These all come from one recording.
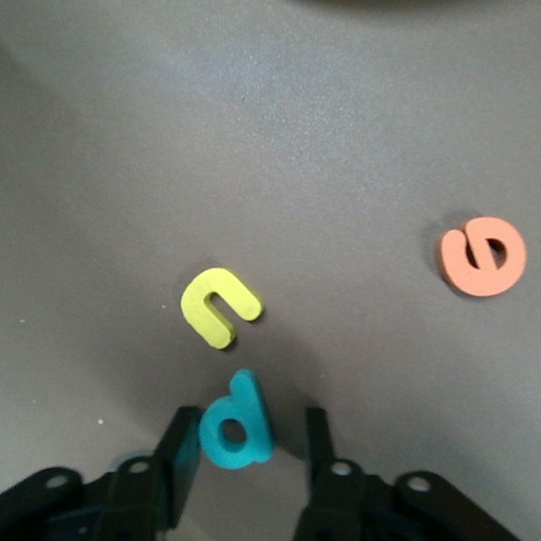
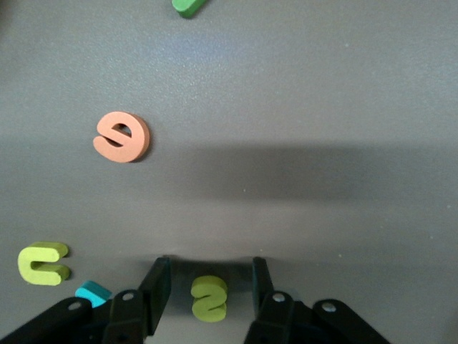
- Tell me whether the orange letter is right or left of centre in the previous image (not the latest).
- Right
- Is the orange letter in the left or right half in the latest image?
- Left
